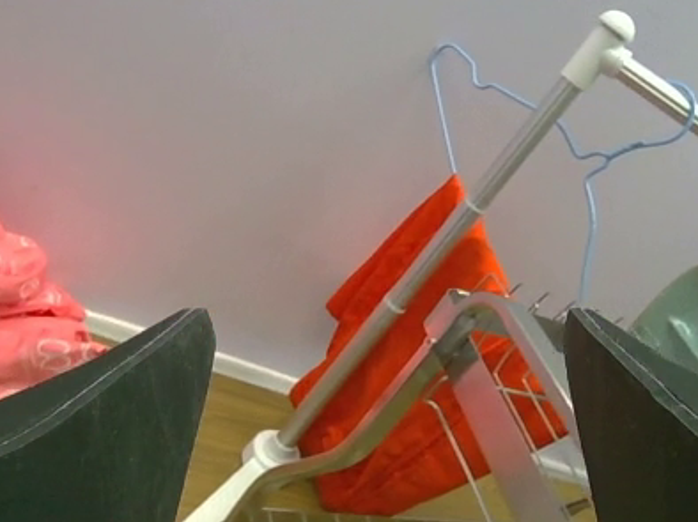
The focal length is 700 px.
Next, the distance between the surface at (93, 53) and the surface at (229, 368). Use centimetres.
39.5
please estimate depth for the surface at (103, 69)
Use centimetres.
67.7
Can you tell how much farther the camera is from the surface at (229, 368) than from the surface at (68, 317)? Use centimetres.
12.2
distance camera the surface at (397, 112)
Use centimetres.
72.8
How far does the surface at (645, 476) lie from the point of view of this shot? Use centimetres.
9.7
